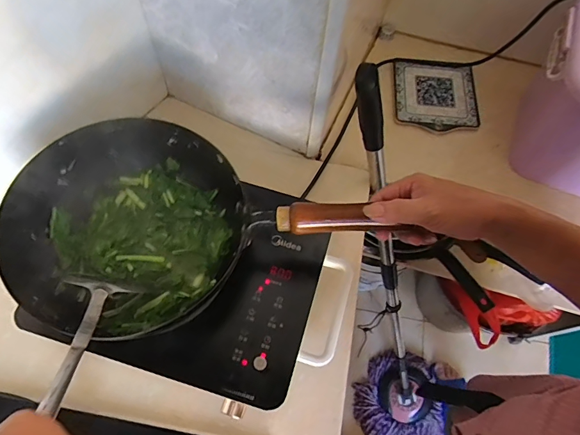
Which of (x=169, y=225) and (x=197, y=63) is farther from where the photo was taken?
(x=197, y=63)

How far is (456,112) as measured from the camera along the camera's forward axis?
2.367ft

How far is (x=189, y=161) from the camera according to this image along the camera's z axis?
0.545 m

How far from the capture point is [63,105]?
553mm

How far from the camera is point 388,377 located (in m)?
1.322

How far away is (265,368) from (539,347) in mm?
1229

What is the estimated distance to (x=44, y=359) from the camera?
1.744ft

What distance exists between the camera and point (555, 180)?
65.3cm

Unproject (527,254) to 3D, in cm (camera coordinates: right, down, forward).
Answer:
(24.2, 3.8, 42.1)

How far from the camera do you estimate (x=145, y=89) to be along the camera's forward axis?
0.662 m

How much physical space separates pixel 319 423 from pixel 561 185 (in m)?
0.520

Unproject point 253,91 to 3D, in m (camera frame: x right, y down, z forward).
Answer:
(-0.053, -0.183, 0.598)

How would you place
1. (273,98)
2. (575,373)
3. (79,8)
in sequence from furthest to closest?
(575,373)
(273,98)
(79,8)

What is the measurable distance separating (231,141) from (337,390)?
40.6 centimetres

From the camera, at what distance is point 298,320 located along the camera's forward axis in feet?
1.682

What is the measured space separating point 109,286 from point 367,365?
1.122 meters

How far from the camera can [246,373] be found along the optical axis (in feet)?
1.579

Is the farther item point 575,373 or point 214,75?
point 575,373

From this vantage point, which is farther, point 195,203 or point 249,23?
point 195,203

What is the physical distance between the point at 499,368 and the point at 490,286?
0.482 m

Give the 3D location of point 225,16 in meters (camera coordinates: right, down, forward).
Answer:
(-0.078, -0.243, 0.500)

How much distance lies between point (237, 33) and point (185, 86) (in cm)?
18.8

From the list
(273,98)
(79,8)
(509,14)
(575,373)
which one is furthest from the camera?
(575,373)
